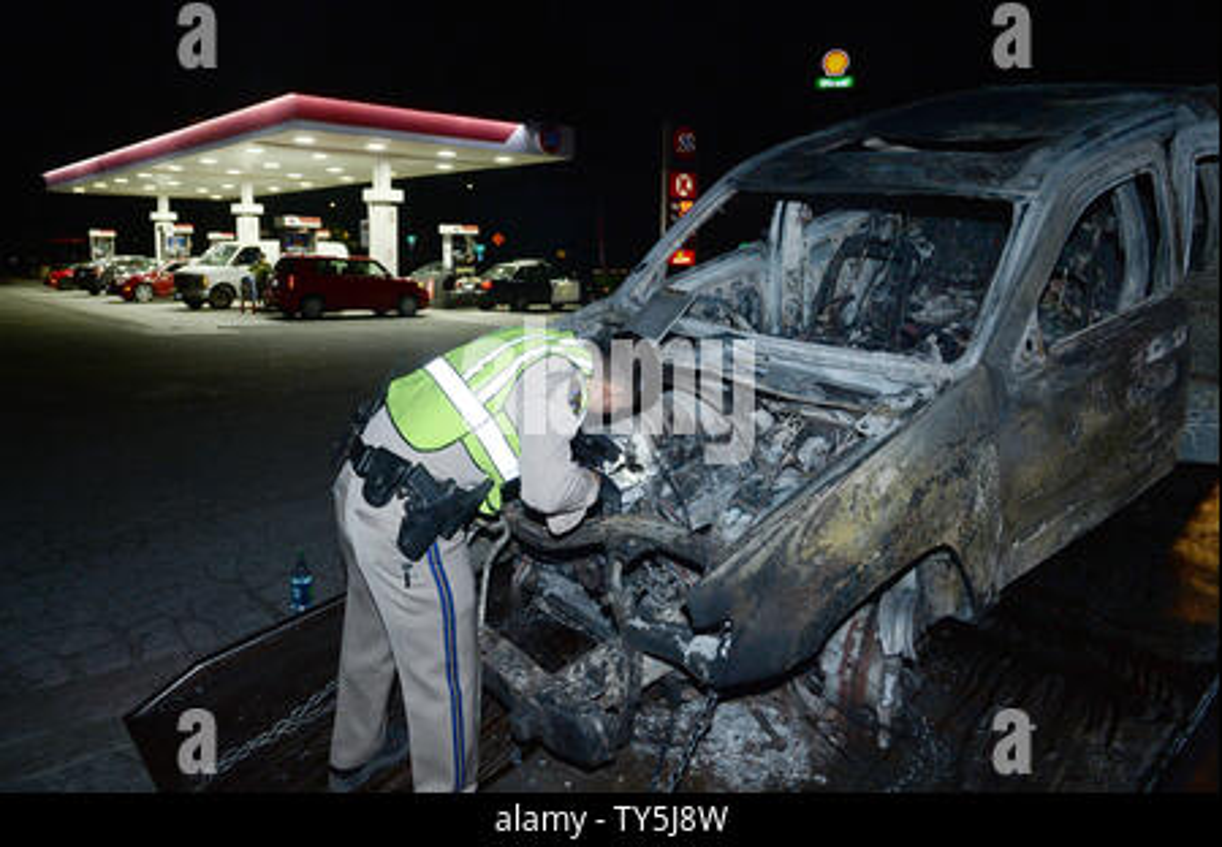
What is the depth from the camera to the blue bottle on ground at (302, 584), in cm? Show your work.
Opposite edges: (301, 556), (302, 611)
Real size parallel to the image plane ≈ 26.9 cm
Size in pixels = √((302 − 301)² + (611 − 556)²) = 55 px
Focal length ≈ 830 px
Distance from the camera = focal length × real size / size in pixels = 830 × 26.9 / 55 = 405.9 cm
